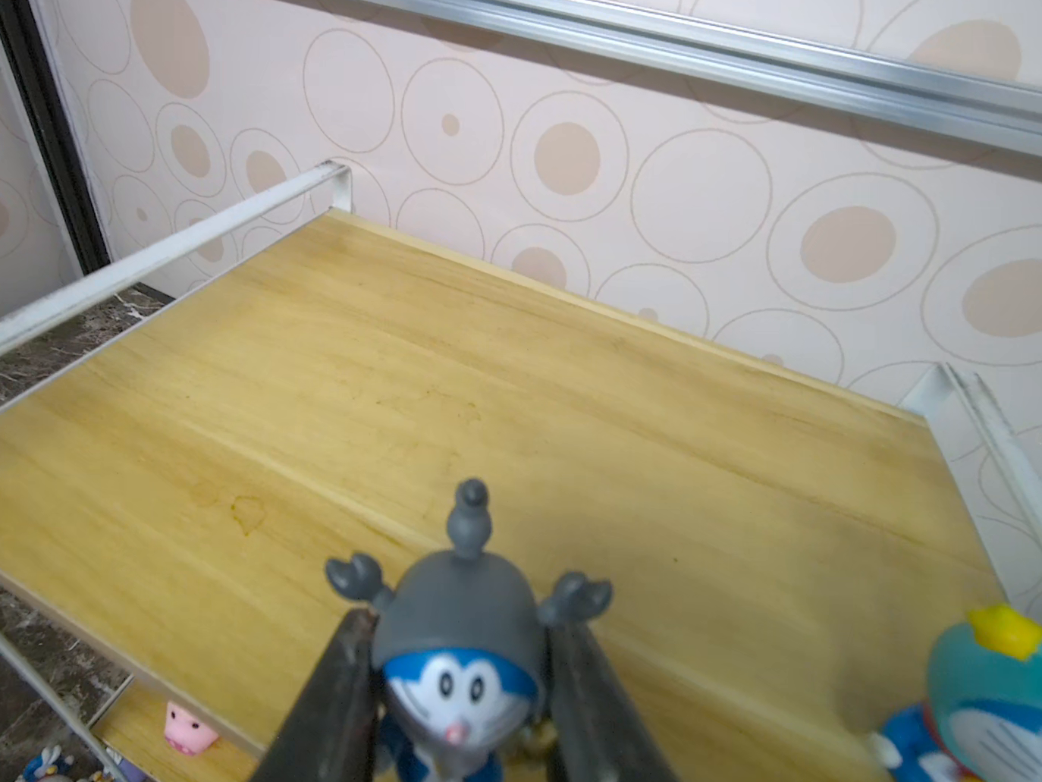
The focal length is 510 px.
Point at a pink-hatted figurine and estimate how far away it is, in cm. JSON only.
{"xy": [179, 733], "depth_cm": 22.6}
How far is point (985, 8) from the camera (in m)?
0.294
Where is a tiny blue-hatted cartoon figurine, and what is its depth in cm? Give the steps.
Location: (457, 651)
Edge pixels: (345, 562), (539, 715)
Apparent size = sqrt((539 - 345)^2 + (715 - 562)^2) = 247 px
True size ≈ 3.8 cm
Depth = focal length * true size / apparent size = 510 * 3.8 / 247 = 7.8 cm
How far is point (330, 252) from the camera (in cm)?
24.3
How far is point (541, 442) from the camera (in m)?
0.170
